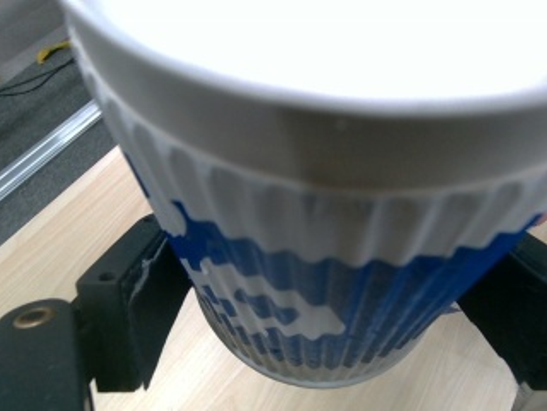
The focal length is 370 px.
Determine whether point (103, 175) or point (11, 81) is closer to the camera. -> point (103, 175)
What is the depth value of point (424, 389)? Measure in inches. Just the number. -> 16
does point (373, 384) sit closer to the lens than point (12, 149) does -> Yes.
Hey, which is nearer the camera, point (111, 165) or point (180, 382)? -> point (180, 382)
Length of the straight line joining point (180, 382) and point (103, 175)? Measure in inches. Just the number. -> 12
